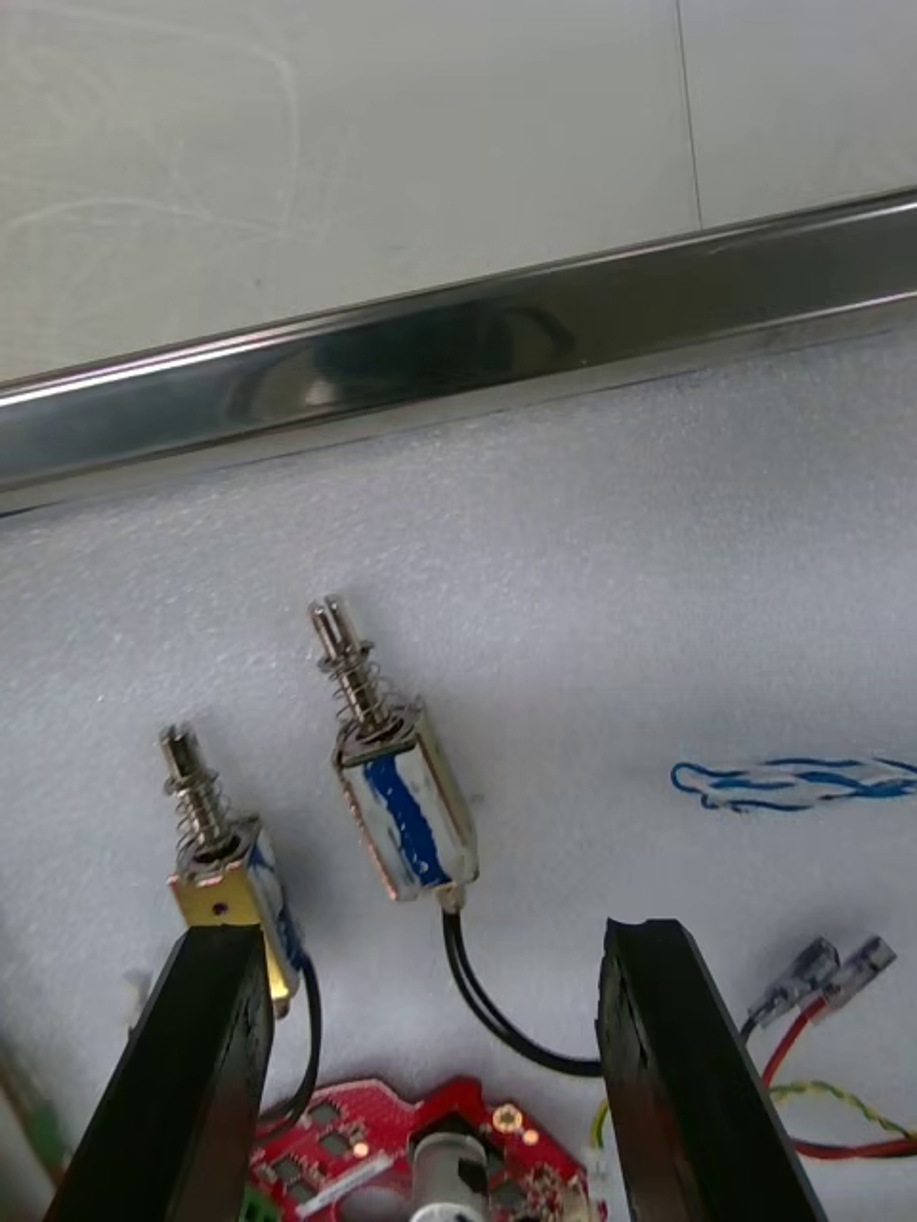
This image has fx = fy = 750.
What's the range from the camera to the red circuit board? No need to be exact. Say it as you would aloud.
Sixteen centimetres.

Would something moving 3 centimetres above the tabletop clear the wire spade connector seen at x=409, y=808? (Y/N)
Y.

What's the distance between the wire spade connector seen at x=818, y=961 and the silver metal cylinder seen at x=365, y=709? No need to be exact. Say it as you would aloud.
Eleven centimetres.

